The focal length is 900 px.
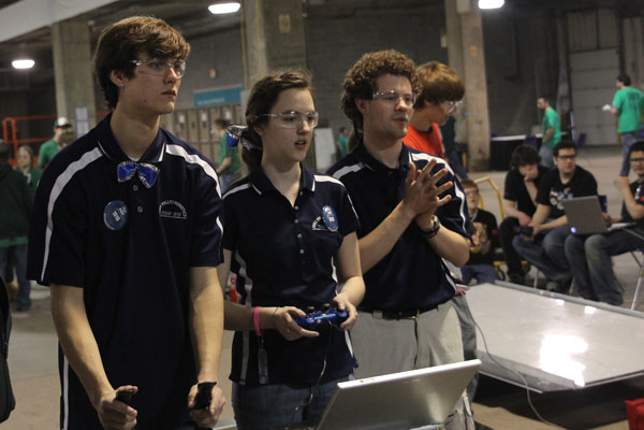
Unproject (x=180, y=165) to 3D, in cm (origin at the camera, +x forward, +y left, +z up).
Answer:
(222, 35, 12)

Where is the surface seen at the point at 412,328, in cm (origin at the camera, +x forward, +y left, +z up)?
(303, -31, -38)

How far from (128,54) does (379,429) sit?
45.0 inches

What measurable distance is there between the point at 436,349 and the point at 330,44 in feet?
78.9

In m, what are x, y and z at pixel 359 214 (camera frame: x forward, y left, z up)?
(2.98, -0.12, 0.00)

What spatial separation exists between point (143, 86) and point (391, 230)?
3.32 ft

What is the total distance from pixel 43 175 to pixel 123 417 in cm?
60

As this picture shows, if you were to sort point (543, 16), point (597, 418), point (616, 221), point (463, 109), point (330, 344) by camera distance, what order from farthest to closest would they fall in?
point (543, 16) → point (463, 109) → point (616, 221) → point (597, 418) → point (330, 344)

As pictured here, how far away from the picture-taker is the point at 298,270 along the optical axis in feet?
8.43

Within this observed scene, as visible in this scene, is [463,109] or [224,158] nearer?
[224,158]

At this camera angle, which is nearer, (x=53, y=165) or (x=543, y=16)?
(x=53, y=165)

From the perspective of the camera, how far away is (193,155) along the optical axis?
7.43 feet

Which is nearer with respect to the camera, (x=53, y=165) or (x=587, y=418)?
(x=53, y=165)

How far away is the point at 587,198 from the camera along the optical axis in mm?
7250

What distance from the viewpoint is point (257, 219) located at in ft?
8.48

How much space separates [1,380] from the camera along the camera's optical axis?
273 centimetres

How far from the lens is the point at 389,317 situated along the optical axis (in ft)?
9.90

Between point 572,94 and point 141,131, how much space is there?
28.9 meters

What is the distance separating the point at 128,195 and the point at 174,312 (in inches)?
11.9

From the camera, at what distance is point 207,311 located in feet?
7.26

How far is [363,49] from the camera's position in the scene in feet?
88.2

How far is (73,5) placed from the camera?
594 inches

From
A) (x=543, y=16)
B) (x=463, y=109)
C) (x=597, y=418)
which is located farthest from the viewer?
(x=543, y=16)
